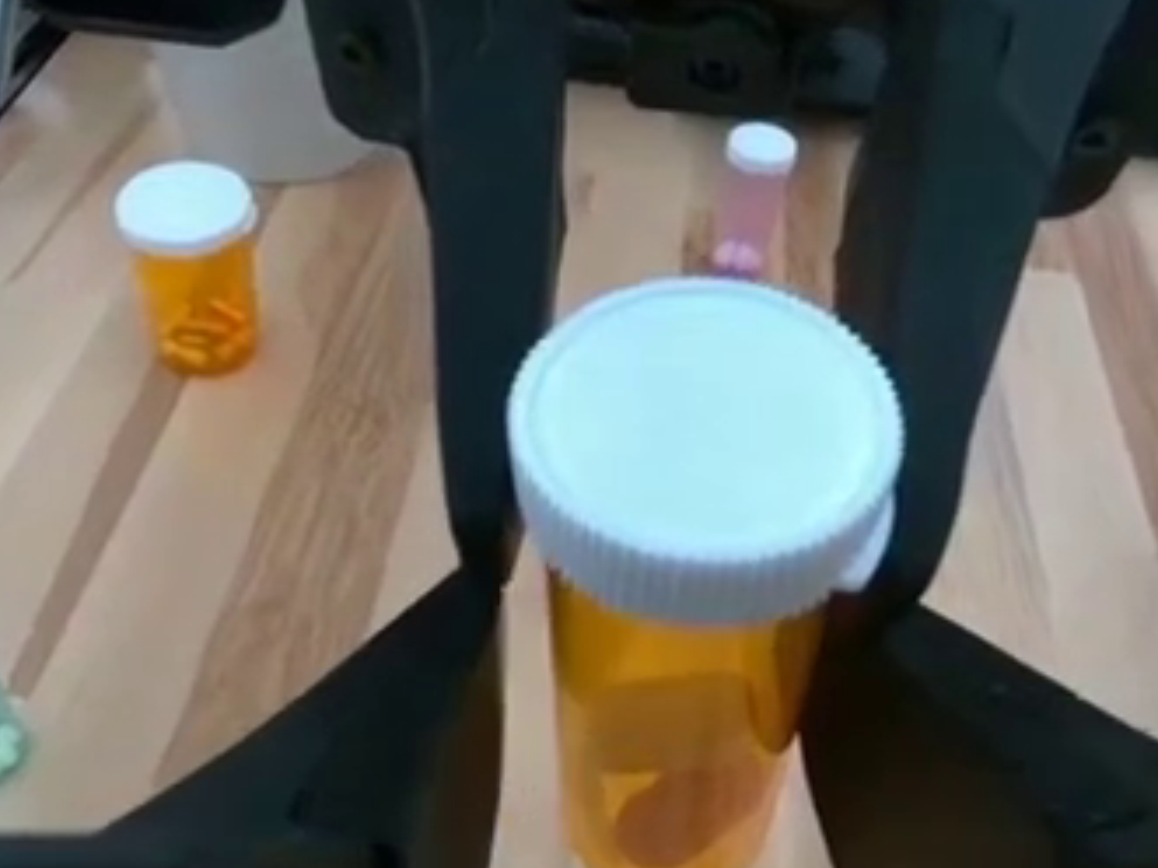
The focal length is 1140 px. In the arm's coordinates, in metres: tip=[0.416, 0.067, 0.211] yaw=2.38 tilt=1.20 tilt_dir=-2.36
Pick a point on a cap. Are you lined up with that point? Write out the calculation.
Cap: at (704, 446)
Going straight down, the gripper lands at: (651, 609)
Offset right in the image ≈ -0.002 m
Offset up in the image ≈ -0.013 m (as if seen from straight overhead; perspective puts the point's pixel above the landing spot)
Image right, in the arm's axes = (cos(yaw), sin(yaw)) = (cos(2.38), sin(2.38)) = (-0.724, 0.690)
Image up, in the arm's axes = (-sin(yaw), cos(yaw)) = (-0.690, -0.724)
Move = offset right · image right + offset up · image up = -0.002 · (-0.724, 0.690) + (-0.013) · (-0.690, -0.724) = (0.010, 0.008) m
Target = tip + move = (0.416, 0.067) + (0.010, 0.008) = (0.426, 0.075) m
Length of the move = √(0.010² + 0.008²) = 0.013 m
Lined up (within 0.02 m)? 0.013 < 0.02, so yes
